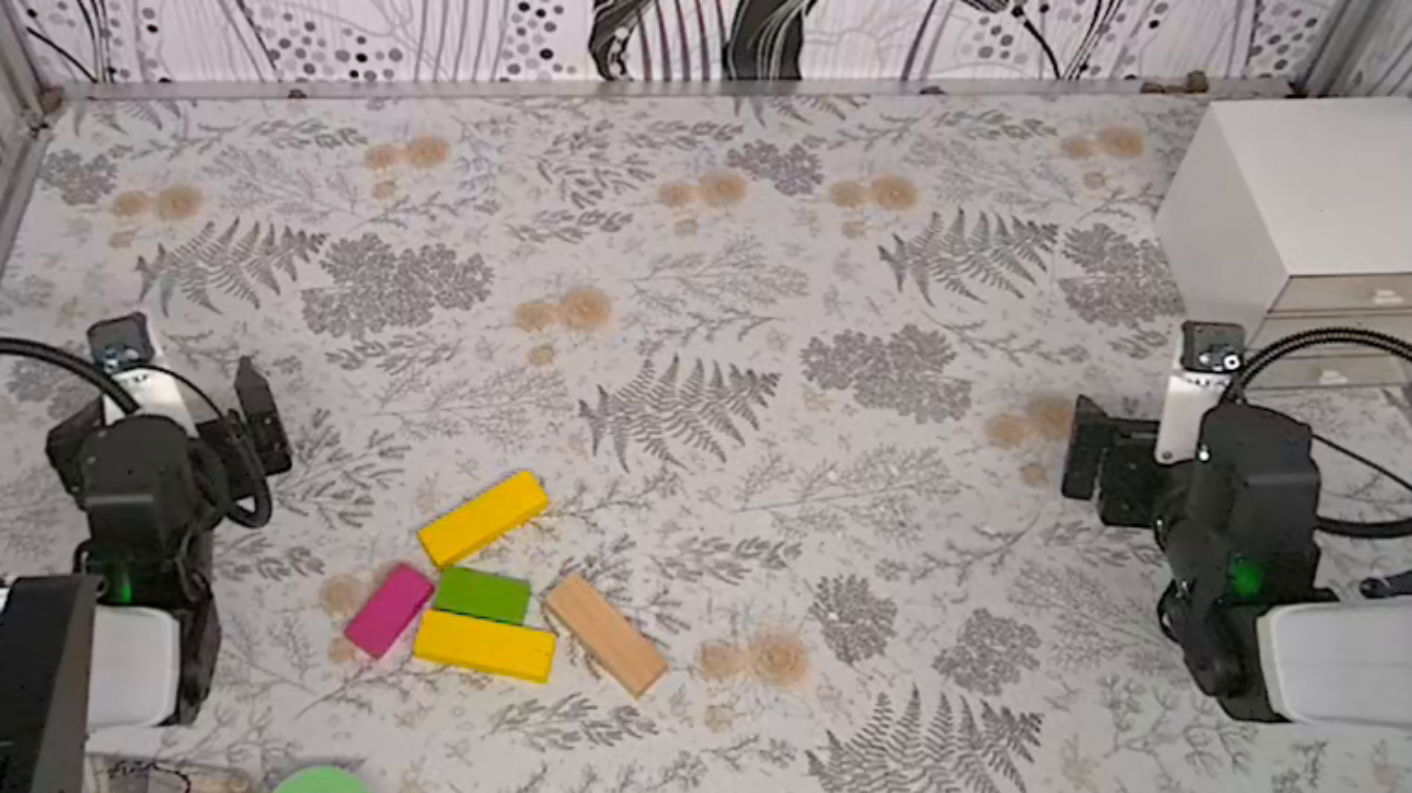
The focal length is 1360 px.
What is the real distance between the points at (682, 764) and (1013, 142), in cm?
61.8
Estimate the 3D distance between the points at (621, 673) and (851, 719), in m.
0.15
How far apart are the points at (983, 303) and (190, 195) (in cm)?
66.9
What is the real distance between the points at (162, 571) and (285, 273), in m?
0.40
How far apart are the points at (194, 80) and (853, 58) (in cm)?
61.6
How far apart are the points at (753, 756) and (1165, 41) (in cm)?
75.8
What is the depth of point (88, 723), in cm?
58.5
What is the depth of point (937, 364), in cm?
105.1
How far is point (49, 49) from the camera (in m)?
1.23
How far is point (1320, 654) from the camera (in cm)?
64.7
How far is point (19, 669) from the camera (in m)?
0.49
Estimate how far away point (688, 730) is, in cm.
87.0
